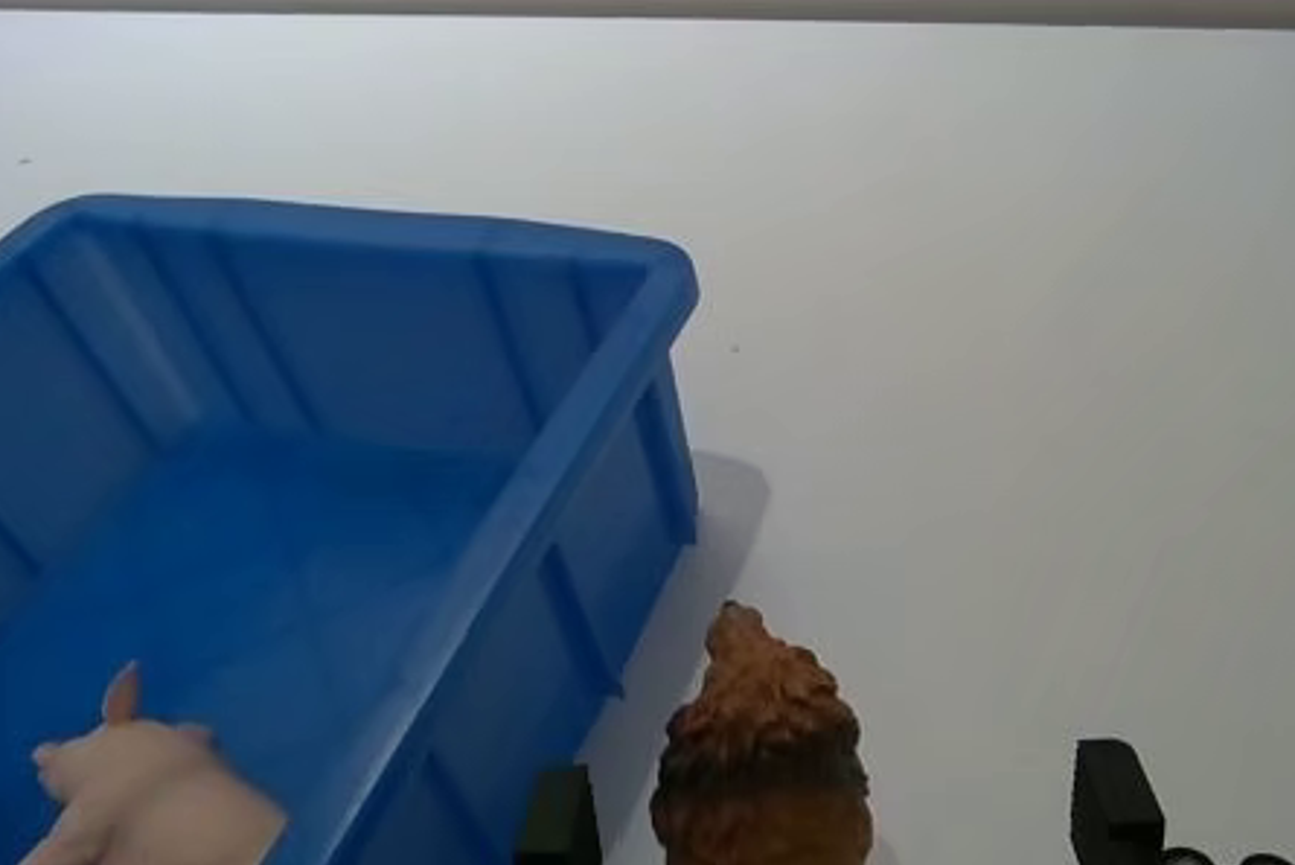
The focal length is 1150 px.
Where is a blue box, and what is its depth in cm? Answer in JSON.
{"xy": [330, 464], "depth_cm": 31.2}
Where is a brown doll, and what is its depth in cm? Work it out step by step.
Position in the image: (758, 805)
Edge pixels: (656, 830), (871, 822)
Apparent span = √((871 - 656)² + (830 - 822)²) = 215 px
Physical span ≈ 3.3 cm
Depth = focal length · physical span / apparent span = 1150 · 3.3 / 215 = 17.7 cm
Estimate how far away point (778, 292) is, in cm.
35.7
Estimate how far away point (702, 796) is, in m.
0.167
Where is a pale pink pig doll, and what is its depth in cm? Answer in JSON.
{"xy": [170, 828], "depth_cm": 20.1}
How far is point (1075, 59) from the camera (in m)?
0.433
